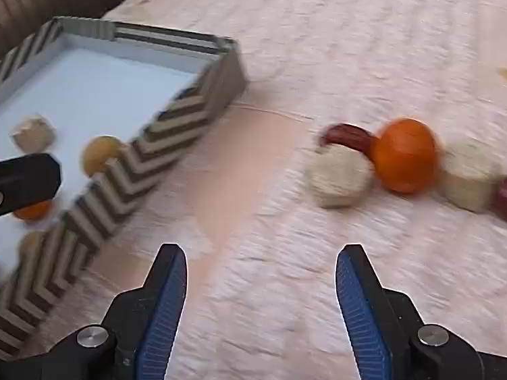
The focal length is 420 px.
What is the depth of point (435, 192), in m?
0.188
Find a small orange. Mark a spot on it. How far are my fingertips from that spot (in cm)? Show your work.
Where the fingertips would meet: at (256, 264), depth ≈ 12.9 cm
Small orange: at (403, 154), depth ≈ 17.6 cm
Forward = object depth - fingertip depth = 17.6 - 12.9 = 4.7 cm
Right of the fingertips ≈ 6.5 cm
Down from the fingertips ≈ -3.5 cm
Straight-line distance = √(forward² + right² + down²) = √(4.7² + 6.5² + (-3.5)²) = 8.8 cm
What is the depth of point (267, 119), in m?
0.247
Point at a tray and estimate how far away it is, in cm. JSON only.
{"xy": [151, 88], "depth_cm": 29.4}
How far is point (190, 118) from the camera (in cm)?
23.3
